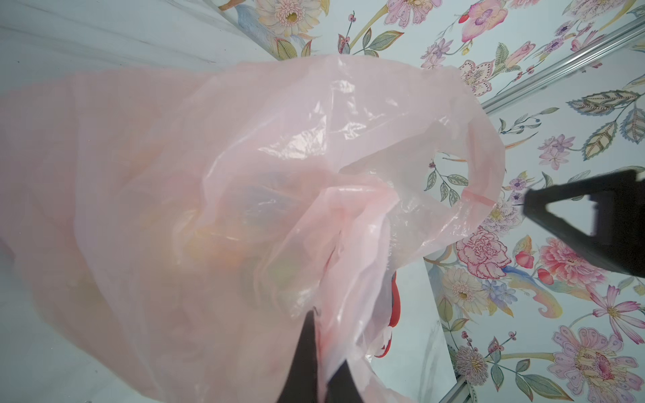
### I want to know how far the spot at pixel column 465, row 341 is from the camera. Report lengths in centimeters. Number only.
69.3

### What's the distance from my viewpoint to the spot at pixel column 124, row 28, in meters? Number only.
0.287

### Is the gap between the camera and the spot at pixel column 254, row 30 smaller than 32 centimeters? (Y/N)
N

